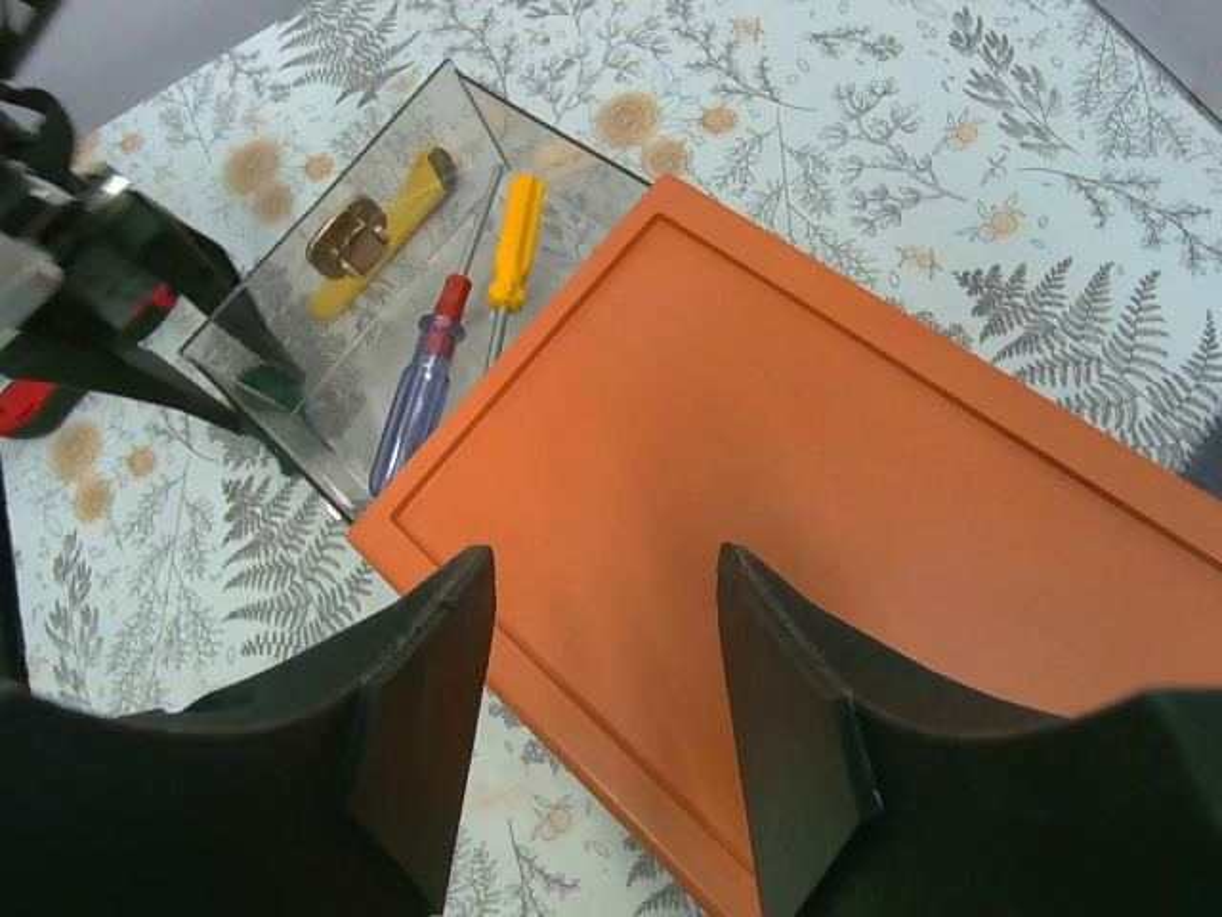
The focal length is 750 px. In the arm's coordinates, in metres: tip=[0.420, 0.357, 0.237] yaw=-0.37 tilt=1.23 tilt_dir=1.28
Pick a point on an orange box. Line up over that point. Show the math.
Orange box: pixel (711, 390)
Where the gripper would land: (660, 614)
Gap right in the image: about 0.017 m
Gap up in the image: about 0.066 m
Image right, in the arm's axes = (cos(yaw), sin(yaw)) = (cos(-0.37), sin(-0.37)) = (0.932, -0.362)
Image up, in the arm's axes = (-sin(yaw), cos(yaw)) = (0.362, 0.932)
Move = gap right * image right + gap up * image up = 0.017 * (0.932, -0.362) + 0.066 * (0.362, 0.932) = (0.040, 0.055) m
Target = tip + move = (0.420, 0.357) + (0.040, 0.055) = (0.460, 0.412) m
Length of the move = sqrt(0.040^2 + 0.055^2) = 0.068 m
Lined up before the move (within 0.02 m)? 0.068 >= 0.02, so no
